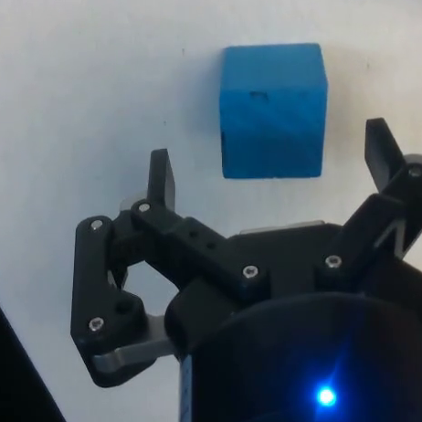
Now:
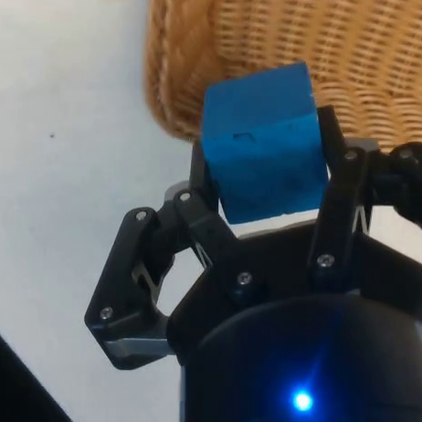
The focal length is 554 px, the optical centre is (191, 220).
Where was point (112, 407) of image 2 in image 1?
[117, 399]
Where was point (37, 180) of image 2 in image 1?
[91, 43]
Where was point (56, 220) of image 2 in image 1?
[104, 115]
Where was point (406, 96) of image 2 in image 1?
out of view
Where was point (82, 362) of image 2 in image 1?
hidden
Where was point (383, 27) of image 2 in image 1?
out of view
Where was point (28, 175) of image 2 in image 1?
[79, 33]
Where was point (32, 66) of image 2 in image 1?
out of view
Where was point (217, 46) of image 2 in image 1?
out of view
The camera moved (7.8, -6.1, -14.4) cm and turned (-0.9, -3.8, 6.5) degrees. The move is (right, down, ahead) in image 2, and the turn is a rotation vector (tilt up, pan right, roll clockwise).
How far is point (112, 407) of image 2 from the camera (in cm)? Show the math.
Same point in image 1: (117, 399)
Lens distortion: small
With the camera's turn undone = (117, 399) rotated by (0.9, 3.8, -6.5) degrees = (174, 394)
Parallax in x = 174 − 112 = 62 px
Pixels from centre = 174 − 191 = -17 px
Depth = (focal length × move right − pixels from centre × move ahead) / parallax = (554 × 7.8 − (-17) × (-14.4)) / 62 = (4321.2 − 244.8) / 62 = 4076.4 / 62 = 65.7 cm
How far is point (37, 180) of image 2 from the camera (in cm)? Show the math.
Same point in image 1: (91, 43)
Lens distortion: small
With the camera's turn undone = (91, 43) rotated by (0.9, 3.8, -6.5) degrees = (108, 46)
Parallax in y = 46 − 180 = -134 px
Pixels from centre = 46 − 220 = -174 px
Depth = (focal length × move down − pixels from centre × move ahead) / parallax = (554 × (-6.1) − (-174) × (-14.4)) / (-134) = (-3379.4 − 2505.6) / (-134) = -5885 / (-134) = 43.9 cm
